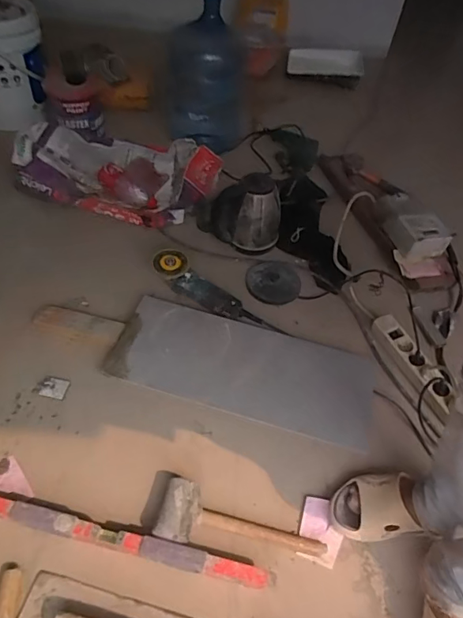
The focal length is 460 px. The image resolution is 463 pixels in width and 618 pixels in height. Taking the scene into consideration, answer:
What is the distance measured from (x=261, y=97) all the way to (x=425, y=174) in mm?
813

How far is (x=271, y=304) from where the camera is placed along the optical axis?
1214mm

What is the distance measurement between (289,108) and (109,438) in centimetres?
165.8

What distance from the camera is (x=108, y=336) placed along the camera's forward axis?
3.549 ft

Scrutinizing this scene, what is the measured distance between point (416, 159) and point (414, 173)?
2.60 inches

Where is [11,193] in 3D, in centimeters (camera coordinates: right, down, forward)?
(-64.6, -33.9, 135.8)

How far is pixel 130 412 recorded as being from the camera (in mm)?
957

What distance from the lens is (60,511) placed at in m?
0.799

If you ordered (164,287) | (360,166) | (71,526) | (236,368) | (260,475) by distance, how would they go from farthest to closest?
(360,166)
(164,287)
(236,368)
(260,475)
(71,526)

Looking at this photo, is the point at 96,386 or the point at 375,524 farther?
the point at 96,386

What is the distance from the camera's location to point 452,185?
2.003 m

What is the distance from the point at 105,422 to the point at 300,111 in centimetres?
165.7

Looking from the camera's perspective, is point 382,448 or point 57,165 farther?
point 57,165

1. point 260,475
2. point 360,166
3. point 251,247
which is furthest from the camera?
point 360,166

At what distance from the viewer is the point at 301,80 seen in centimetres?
215.9

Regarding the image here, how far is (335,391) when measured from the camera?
1040mm

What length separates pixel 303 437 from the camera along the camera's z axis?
37.45 inches

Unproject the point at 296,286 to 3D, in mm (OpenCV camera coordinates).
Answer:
(180, -63, 1258)

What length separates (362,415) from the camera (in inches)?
39.50

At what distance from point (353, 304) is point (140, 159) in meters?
0.839

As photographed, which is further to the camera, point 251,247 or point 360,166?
point 360,166

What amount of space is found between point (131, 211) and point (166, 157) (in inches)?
10.44

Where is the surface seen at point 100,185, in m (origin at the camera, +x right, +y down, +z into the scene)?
(-0.395, -0.370, 1.385)
